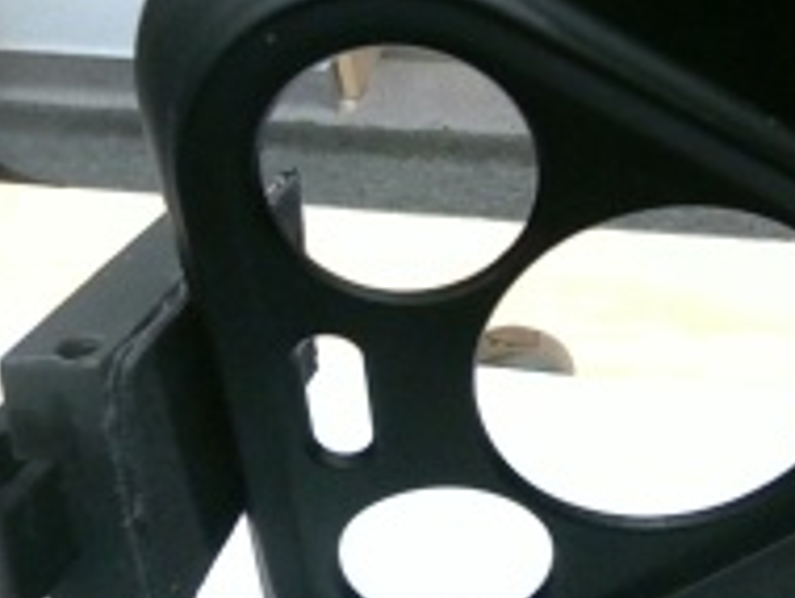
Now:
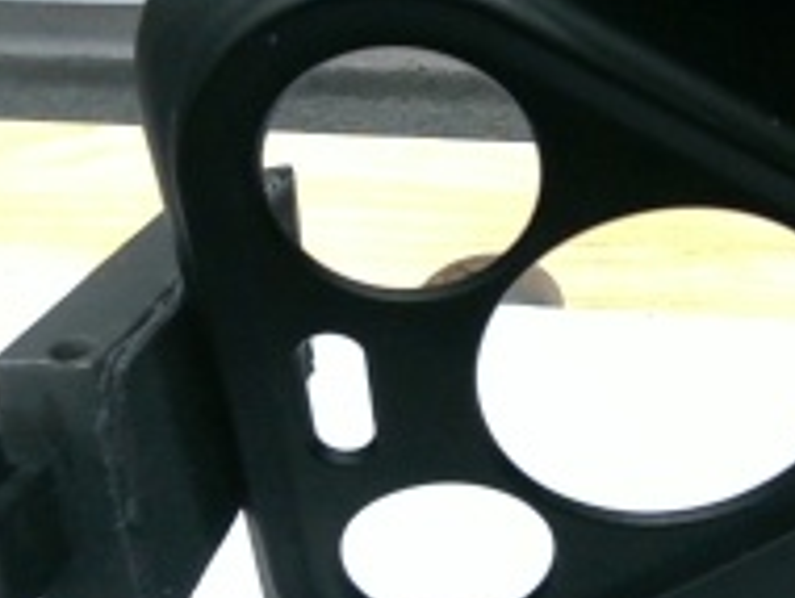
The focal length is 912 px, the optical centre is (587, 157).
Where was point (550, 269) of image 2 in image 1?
[563, 341]
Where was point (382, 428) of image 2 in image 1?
on the gripper
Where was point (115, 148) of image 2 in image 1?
hidden
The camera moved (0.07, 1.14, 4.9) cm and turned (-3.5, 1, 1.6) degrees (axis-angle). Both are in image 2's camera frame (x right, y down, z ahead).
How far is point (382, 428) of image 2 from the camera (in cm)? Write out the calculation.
Match in image 1: it moves with the camera, so can't triangulate
Depth ~ 7.4 cm
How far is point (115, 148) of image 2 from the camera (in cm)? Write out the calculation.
Match in image 1: hidden, so can't triangulate
Depth ~ 36.1 cm
